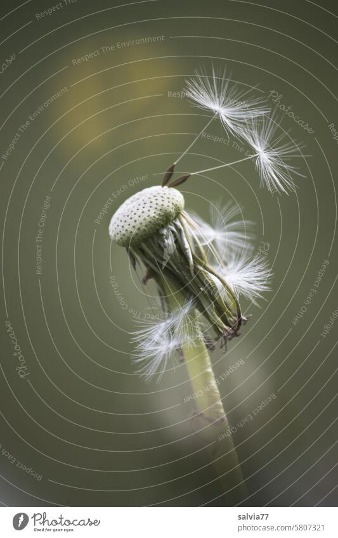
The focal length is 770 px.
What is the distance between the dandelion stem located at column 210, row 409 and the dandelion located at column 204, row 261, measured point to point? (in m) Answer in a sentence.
The 3D distance between the dandelion stem located at column 210, row 409 and the dandelion located at column 204, row 261 comes to 0.019 metres.
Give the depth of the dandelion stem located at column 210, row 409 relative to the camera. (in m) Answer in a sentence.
The dandelion stem located at column 210, row 409 is at a depth of 0.097 metres.
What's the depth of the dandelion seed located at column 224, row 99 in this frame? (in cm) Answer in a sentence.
From where the picture was taken, the dandelion seed located at column 224, row 99 is about 10.0 centimetres away.
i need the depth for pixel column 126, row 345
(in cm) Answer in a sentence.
The distance from the camera to pixel column 126, row 345 is 10.0 centimetres.
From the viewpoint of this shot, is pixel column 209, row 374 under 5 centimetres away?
No.
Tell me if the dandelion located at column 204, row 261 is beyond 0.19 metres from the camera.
No.
